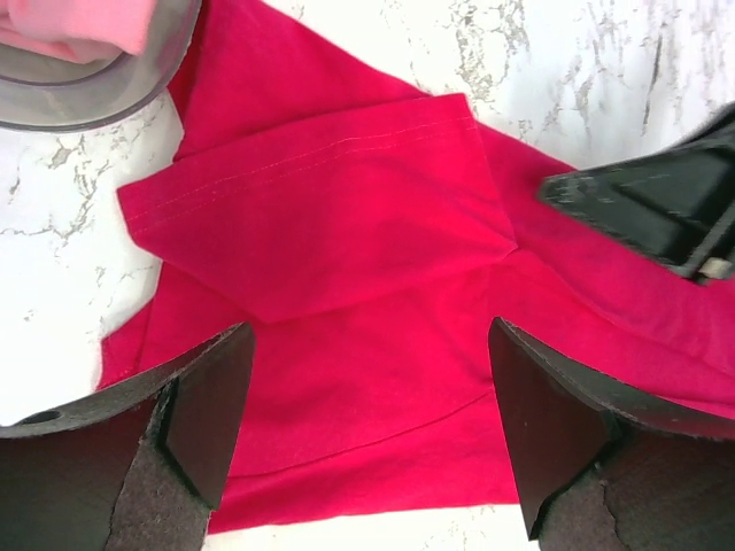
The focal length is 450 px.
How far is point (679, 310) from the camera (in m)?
0.385
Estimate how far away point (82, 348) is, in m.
0.200
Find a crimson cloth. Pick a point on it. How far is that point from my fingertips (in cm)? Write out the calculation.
Where the fingertips would meet: at (369, 333), depth ≈ 14.9 cm
Crimson cloth: at (338, 209), depth ≈ 23.8 cm
Ahead = object depth − fingertip depth = 23.8 − 14.9 = 8.9 cm
Right of the fingertips ≈ -1.7 cm
Down from the fingertips ≈ -5.4 cm
Straight-line distance = √(ahead² + right² + down²) = √(8.9² + (-1.7)² + (-5.4)²) = 10.5 cm
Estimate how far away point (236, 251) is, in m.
0.217
